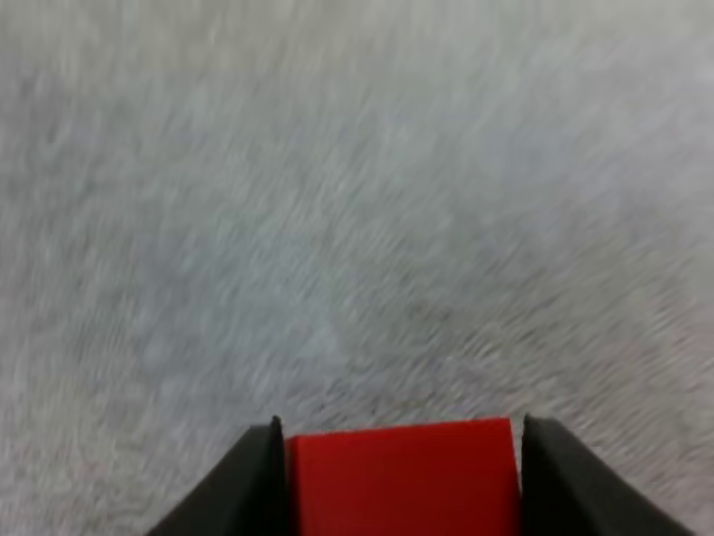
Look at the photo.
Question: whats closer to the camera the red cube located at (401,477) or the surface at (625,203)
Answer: The red cube located at (401,477) is in front.

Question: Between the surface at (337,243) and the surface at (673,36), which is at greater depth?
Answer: That would be the surface at (673,36).

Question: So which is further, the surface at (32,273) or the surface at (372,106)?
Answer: The farther one is the surface at (372,106).

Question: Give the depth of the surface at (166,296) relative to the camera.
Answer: That's 0.185 meters.

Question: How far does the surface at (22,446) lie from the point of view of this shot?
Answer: It's roughly 0.167 meters from the lens.

